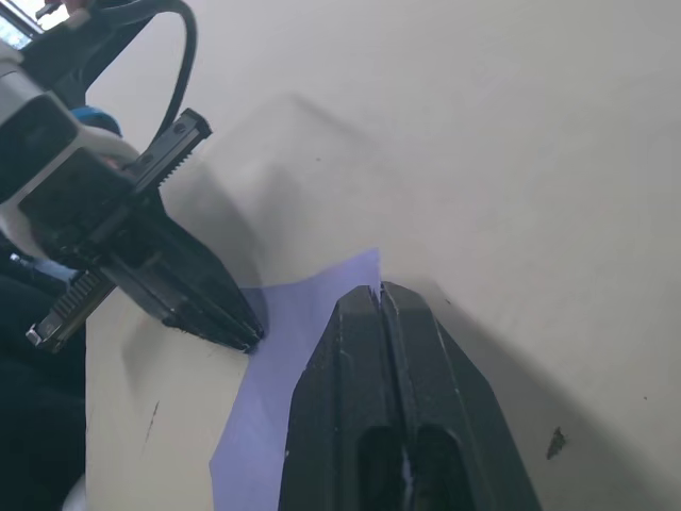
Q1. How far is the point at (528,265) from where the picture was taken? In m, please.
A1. From the lens, the point at (528,265) is about 0.110m away.

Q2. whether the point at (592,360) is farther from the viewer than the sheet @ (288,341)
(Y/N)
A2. N.

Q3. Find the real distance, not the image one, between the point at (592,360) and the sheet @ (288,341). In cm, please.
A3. A string stretched from the point at (592,360) to the sheet @ (288,341) would measure 8.7cm.

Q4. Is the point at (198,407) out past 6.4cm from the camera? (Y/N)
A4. Y.

